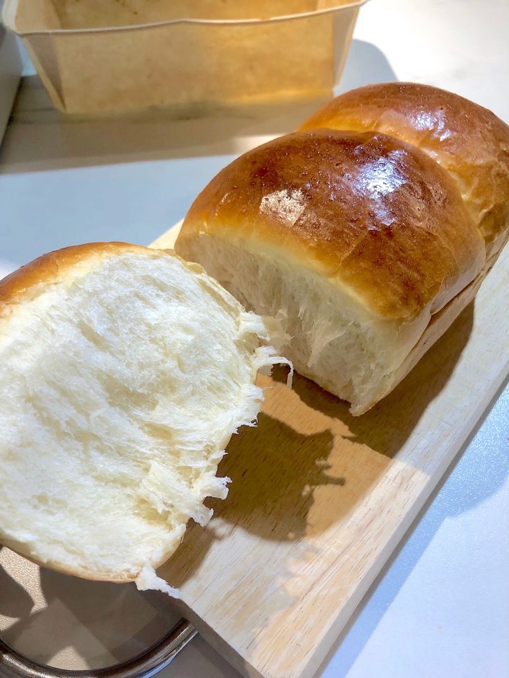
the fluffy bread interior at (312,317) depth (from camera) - 34 centimetres.
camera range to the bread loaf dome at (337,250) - 32 centimetres.
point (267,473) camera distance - 35 centimetres.
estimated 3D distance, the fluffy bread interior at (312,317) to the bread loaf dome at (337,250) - 3 centimetres.
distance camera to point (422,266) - 32 centimetres.
